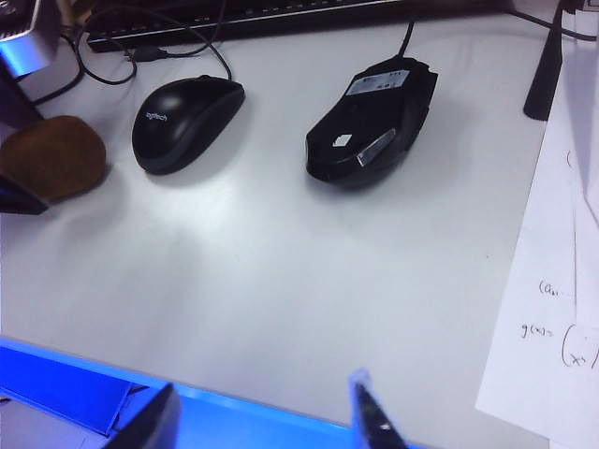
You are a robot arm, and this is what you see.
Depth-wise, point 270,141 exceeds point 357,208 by 2 inches.
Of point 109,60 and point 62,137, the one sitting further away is point 109,60.
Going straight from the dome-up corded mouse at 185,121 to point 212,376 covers 7 inches.
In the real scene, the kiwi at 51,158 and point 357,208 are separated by 9 inches, point to point.
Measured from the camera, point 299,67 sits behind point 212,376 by 6 inches.
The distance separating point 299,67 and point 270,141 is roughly 4 inches.
